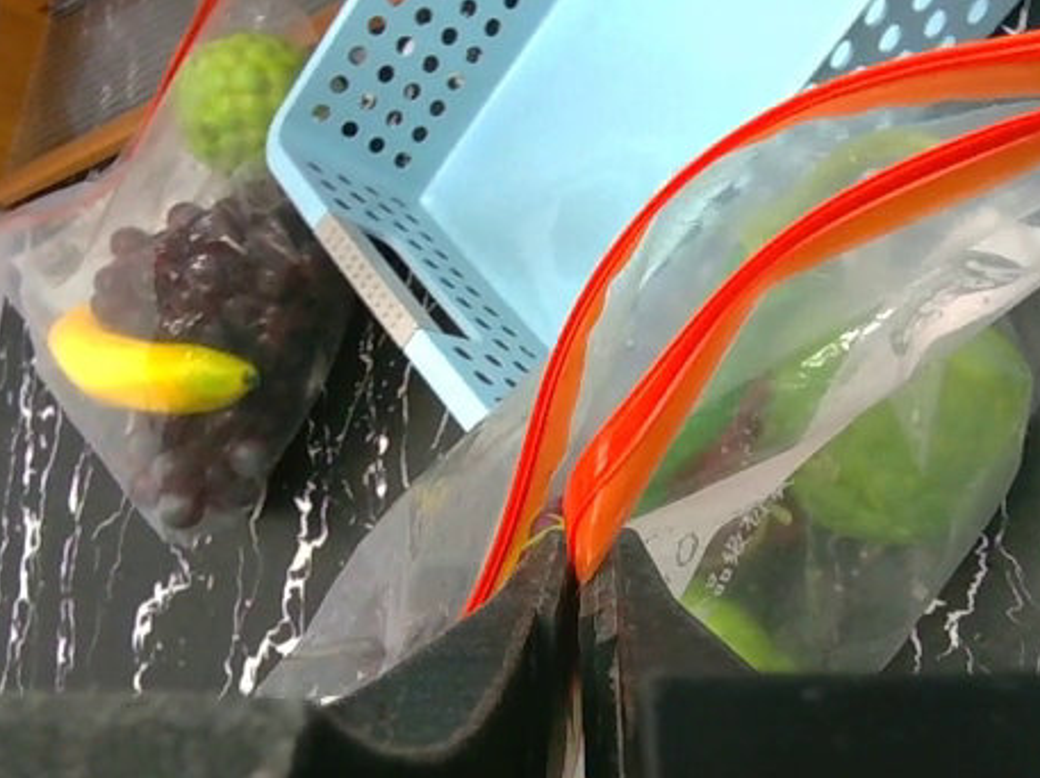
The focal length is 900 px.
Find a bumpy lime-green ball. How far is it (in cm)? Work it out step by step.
Pixel: (233, 83)
Endpoints: (204, 160), (253, 35)
Size in the image = √((253 − 204)² + (160 − 35)²) = 134 px
True size ≈ 6.6 cm
Depth = focal length × true size ÷ size in the image = 900 × 6.6 ÷ 134 = 44.3 cm
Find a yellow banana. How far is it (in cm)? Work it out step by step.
Pixel: (171, 378)
Endpoints: (135, 408), (158, 341)
Size in the image = √((158 − 135)² + (408 − 341)²) = 71 px
True size ≈ 3.4 cm
Depth = focal length × true size ÷ size in the image = 900 × 3.4 ÷ 71 = 43.1 cm
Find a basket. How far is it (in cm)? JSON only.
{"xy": [535, 48], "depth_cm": 42.2}
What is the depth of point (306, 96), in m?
0.380
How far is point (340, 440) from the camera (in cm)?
45.3
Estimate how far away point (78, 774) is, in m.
0.032
